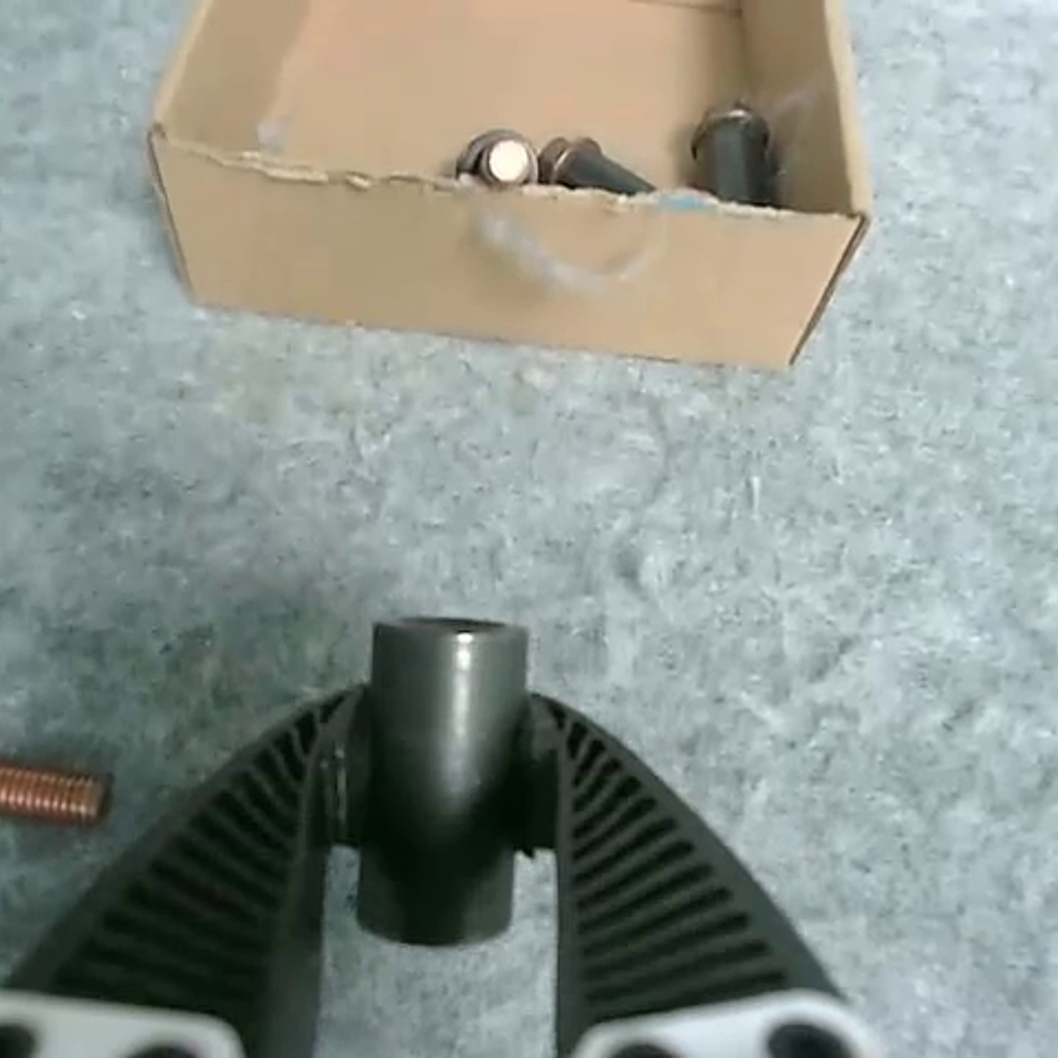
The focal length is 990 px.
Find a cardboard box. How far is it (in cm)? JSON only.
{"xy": [316, 120], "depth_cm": 28.1}
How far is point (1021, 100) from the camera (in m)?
0.315
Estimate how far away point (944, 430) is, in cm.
24.1
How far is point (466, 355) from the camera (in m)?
0.243
